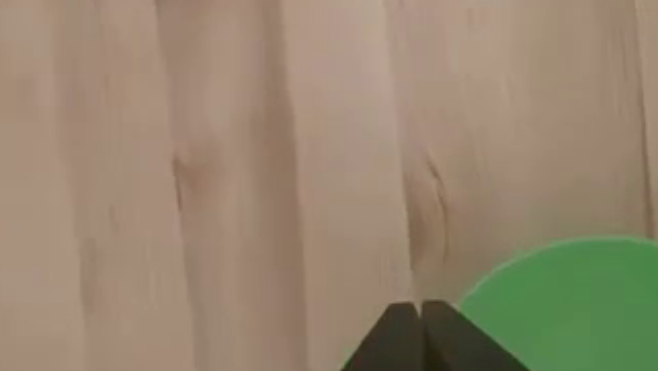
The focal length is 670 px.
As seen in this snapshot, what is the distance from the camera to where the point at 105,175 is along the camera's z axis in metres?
0.28

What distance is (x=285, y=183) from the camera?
264 mm

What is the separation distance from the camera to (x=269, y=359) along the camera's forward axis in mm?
266

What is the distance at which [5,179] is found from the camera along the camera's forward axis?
28.3 cm

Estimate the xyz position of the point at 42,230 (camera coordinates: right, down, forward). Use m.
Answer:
(-0.119, 0.019, 0.281)

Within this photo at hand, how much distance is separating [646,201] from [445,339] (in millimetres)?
186

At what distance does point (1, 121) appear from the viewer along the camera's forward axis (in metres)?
0.28

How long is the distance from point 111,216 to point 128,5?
8.6 cm

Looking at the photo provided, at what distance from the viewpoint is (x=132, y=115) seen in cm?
27.4

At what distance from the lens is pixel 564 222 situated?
0.25 metres

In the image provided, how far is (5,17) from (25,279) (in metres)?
0.11

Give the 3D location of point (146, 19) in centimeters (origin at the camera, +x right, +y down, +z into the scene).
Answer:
(-7.3, -6.6, 27.3)

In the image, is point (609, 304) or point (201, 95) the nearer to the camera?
point (609, 304)

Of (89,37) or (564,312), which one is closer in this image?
(564,312)

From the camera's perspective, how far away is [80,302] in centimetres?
27.8

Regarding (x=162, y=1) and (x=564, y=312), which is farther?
(x=162, y=1)

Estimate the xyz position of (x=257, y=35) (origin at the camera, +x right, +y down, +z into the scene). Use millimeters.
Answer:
(-28, -59, 266)

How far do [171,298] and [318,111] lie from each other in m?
0.10

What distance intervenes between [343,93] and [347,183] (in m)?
0.04

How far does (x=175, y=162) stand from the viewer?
0.27m

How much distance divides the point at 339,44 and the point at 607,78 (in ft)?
0.33
